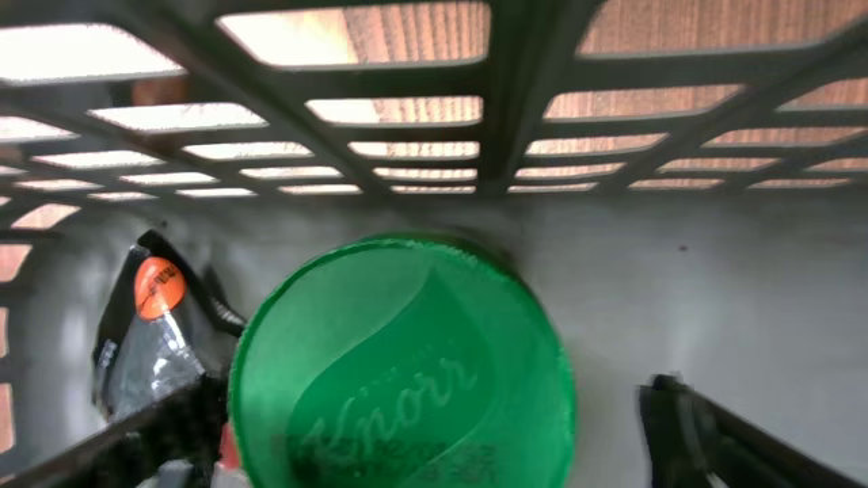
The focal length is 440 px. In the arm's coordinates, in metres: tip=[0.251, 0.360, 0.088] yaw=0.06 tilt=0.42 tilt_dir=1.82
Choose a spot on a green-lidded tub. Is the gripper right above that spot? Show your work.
Green-lidded tub: at (406, 366)
Where the gripper would land: (430, 400)
Gap right in the image ≈ -0.005 m
Gap up in the image ≈ 0.009 m
Image right, in the arm's axes = (cos(yaw), sin(yaw)) = (cos(0.06), sin(0.06)) = (0.998, 0.060)
Image up, in the arm's axes = (-sin(yaw), cos(yaw)) = (-0.060, 0.998)
Move = gap right × image right + gap up × image up = -0.005 × (0.998, 0.060) + 0.009 × (-0.060, 0.998) = (-0.006, 0.009) m
New position = tip + move = (0.251, 0.360) + (-0.006, 0.009) = (0.245, 0.369) m
Length of the move = √((-0.006)² + 0.009²) = 0.011 m
Lined up (within 0.02 m)? 0.011 < 0.02, so yes
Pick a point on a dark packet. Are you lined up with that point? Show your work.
Dark packet: at (149, 339)
Where the gripper would land: (430, 400)
Gap right in the image ≈ -0.103 m
Gap up in the image ≈ -0.003 m
Image right, in the arm's axes = (cos(yaw), sin(yaw)) = (cos(0.06), sin(0.06)) = (0.998, 0.060)
Image up, in the arm's axes = (-sin(yaw), cos(yaw)) = (-0.060, 0.998)
Move = gap right × image right + gap up × image up = -0.103 × (0.998, 0.060) + (-0.003) × (-0.060, 0.998) = (-0.103, -0.009) m
New position = tip + move = (0.251, 0.360) + (-0.103, -0.009) = (0.148, 0.351) m
Length of the move = √((-0.103)² + (-0.009)²) = 0.103 m
Lined up (within 0.02 m)? 0.103 ≥ 0.02, so no
